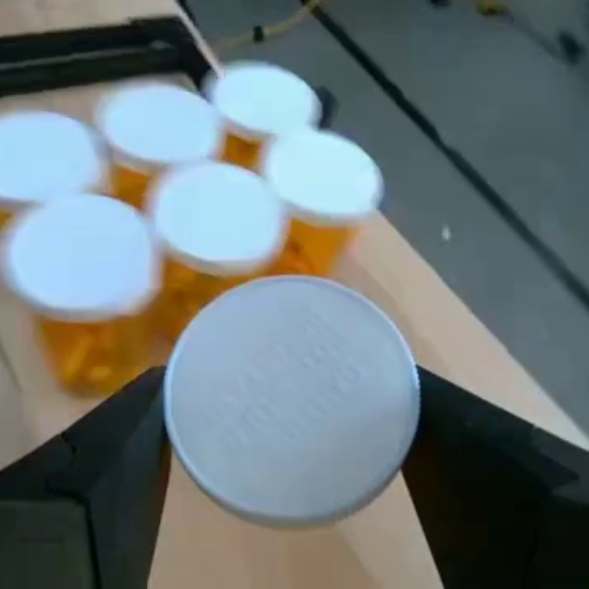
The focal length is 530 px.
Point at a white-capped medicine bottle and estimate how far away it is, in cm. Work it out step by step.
Pixel: (292, 398)
Edge pixels: (292, 277), (292, 526)
Apparent size = 526 - 277 = 249 px
Real size ≈ 4.4 cm
Distance from the camera = focal length × real size / apparent size = 530 × 4.4 / 249 = 9.4 cm
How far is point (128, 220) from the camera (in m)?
0.166
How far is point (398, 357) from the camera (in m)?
0.096
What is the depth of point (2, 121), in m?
0.183
